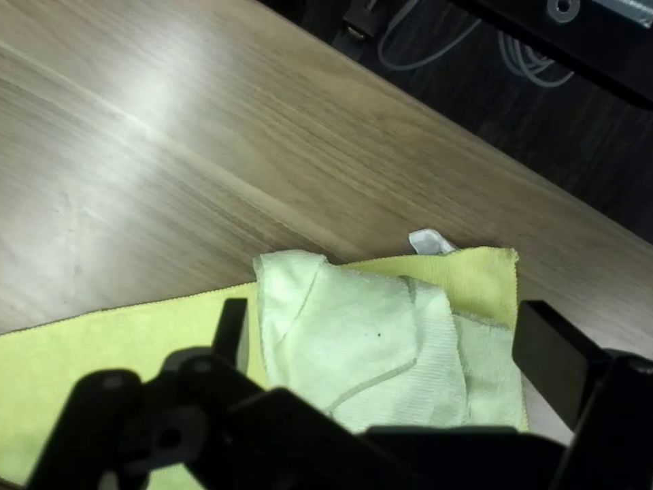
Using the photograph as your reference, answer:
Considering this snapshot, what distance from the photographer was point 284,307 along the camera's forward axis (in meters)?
0.301

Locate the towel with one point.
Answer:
(356, 333)

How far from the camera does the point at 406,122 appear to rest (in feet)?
1.132

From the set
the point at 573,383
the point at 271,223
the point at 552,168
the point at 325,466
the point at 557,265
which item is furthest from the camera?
the point at 552,168

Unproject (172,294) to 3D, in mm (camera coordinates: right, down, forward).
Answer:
(-104, 33, 330)

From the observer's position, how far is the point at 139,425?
10.4 centimetres

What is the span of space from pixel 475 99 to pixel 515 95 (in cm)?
10.9

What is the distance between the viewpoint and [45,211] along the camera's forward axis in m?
0.316

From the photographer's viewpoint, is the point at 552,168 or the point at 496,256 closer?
the point at 496,256

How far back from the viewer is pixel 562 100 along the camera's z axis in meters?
1.113

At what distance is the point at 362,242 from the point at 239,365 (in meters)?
0.223

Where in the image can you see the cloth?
(90, 361)

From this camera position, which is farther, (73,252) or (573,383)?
(73,252)

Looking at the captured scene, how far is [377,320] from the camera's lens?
29.4 centimetres

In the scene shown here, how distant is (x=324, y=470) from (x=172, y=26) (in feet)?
1.043

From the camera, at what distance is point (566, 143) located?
3.686 feet

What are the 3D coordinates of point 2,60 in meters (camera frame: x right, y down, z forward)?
(-0.209, -0.119, 0.307)

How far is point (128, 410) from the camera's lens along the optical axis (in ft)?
0.318

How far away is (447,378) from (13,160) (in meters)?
0.310
